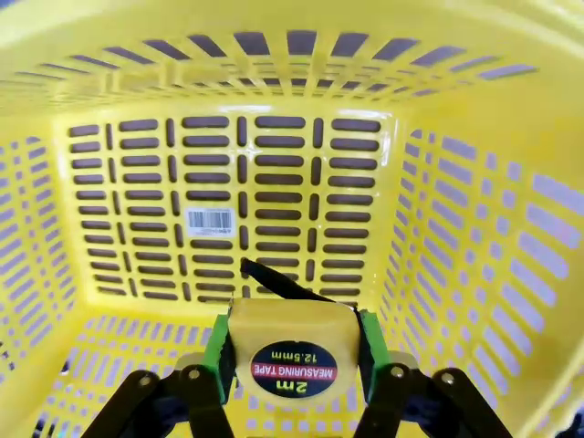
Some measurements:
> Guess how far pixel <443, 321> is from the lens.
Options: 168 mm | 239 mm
168 mm
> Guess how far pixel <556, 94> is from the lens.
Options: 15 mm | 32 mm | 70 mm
70 mm
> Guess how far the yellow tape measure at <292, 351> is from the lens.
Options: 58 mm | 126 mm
126 mm
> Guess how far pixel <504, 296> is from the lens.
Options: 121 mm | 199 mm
121 mm
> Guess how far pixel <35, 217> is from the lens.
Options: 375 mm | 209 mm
209 mm
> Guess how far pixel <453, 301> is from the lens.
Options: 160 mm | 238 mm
160 mm
